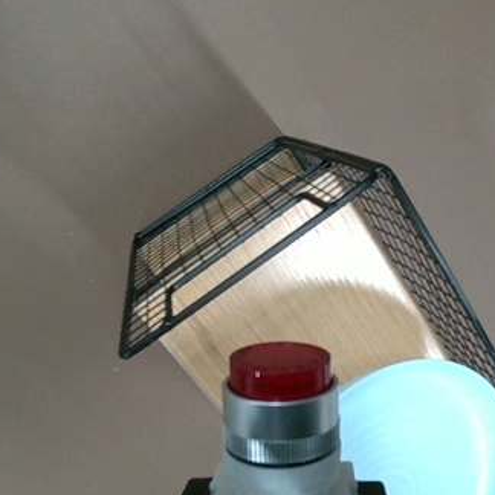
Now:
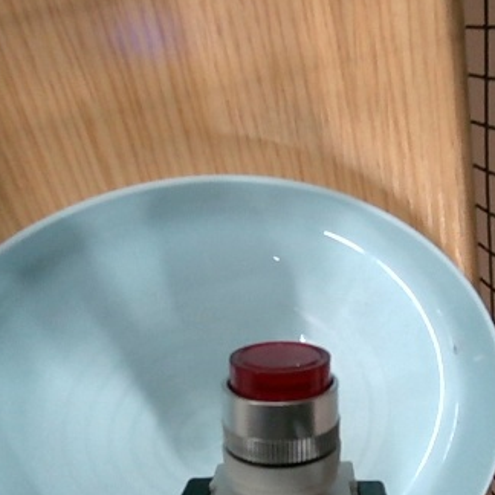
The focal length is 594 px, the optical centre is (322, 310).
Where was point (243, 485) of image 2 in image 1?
moved
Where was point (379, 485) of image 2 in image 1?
on the gripper
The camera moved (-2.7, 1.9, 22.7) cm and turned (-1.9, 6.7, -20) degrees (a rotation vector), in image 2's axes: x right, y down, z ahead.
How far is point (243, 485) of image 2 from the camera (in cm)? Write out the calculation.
Same point in image 1: it moved, so can't triangulate
Depth by eye: about 13.0 cm
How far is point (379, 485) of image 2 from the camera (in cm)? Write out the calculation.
Same point in image 1: it moves with the camera, so can't triangulate
Depth by eye: about 15.5 cm
